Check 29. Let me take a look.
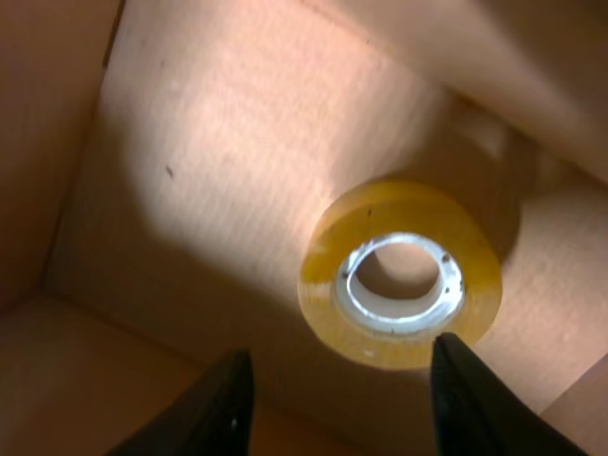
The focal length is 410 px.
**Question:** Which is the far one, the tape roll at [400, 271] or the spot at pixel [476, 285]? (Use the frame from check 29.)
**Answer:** the tape roll at [400, 271]

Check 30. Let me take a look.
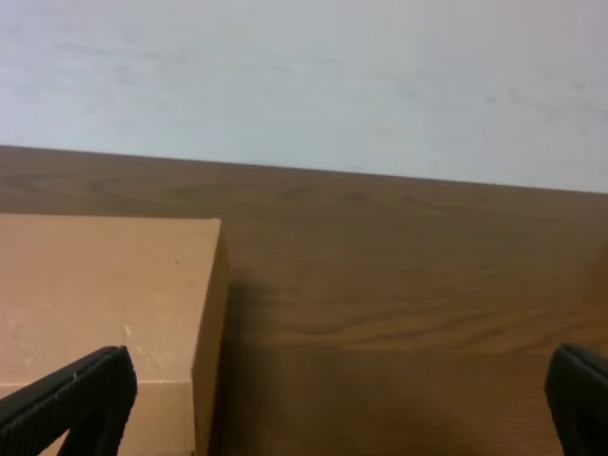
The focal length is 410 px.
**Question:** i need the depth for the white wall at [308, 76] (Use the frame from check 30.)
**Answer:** 54.9 cm

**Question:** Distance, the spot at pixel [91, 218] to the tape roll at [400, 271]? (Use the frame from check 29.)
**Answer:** 10.5 cm

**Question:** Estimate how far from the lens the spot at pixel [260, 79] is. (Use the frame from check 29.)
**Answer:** 11.6 cm

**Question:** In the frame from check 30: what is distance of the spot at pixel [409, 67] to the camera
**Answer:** 54.3 cm

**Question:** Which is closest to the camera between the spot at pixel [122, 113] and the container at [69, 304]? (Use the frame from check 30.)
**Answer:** the container at [69, 304]

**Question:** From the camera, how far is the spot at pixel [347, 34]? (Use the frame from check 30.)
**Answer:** 52.2 cm

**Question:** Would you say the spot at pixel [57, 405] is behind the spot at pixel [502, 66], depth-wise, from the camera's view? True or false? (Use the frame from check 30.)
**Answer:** false

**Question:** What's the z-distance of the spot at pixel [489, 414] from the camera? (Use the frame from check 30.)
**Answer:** 27.7 cm

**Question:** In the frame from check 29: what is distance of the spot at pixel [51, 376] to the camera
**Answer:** 13.3 cm

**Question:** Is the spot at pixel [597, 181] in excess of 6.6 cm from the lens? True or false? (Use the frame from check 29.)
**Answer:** true

